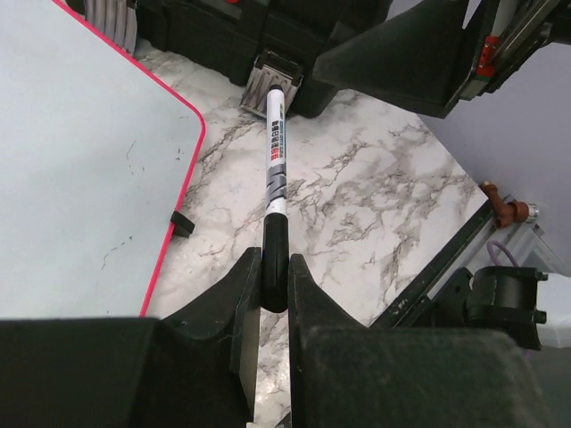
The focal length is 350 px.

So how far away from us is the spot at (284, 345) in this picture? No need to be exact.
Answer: It's roughly 40 cm from the lens.
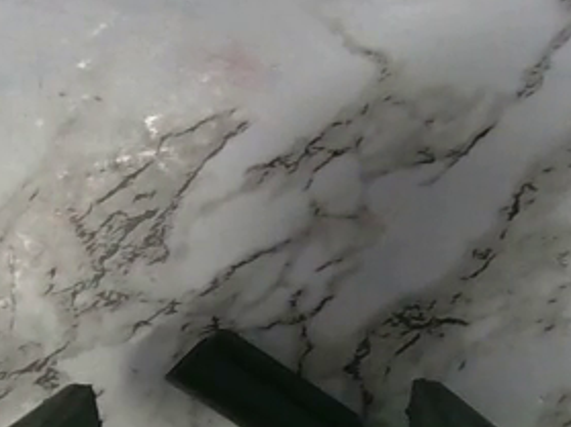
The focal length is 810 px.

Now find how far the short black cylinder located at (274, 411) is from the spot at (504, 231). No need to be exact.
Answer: The distance is about 5 cm.
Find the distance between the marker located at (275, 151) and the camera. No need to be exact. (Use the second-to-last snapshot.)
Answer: Roughly 18 cm from the viewpoint.
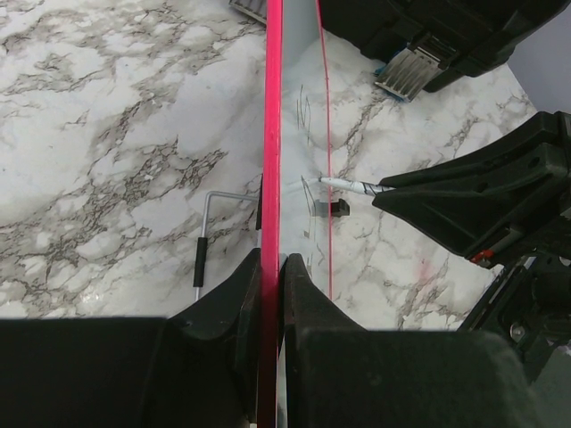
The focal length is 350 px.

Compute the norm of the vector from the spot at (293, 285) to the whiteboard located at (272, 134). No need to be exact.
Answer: About 6 cm, straight-line.
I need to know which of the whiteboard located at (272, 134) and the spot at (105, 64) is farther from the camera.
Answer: The spot at (105, 64), it's more distant.
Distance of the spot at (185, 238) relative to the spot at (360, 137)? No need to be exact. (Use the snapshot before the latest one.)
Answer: Somewhere around 4 cm.
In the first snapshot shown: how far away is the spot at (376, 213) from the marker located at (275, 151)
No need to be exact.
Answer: Around 37 cm.
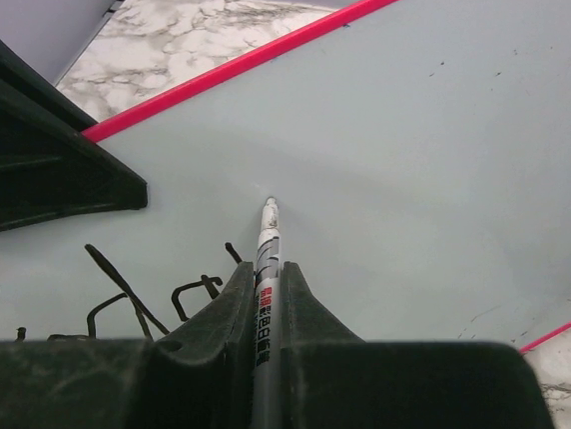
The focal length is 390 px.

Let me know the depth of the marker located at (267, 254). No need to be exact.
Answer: The marker located at (267, 254) sits about 15 cm away.
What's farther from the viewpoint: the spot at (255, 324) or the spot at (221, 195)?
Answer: The spot at (221, 195), it's more distant.
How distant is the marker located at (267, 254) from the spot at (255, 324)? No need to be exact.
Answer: I get 4 cm.
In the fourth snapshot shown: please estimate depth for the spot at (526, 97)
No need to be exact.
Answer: The depth is 20 cm.
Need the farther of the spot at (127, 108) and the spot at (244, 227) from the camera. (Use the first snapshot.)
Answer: Farther: the spot at (244, 227)
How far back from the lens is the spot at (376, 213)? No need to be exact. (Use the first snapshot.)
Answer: 52 cm, roughly.
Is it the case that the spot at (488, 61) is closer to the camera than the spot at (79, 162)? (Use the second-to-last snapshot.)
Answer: no
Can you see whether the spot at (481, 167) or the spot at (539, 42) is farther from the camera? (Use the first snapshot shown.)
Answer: The more distant is the spot at (481, 167).
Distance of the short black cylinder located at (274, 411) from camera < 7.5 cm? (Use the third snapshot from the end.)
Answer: no
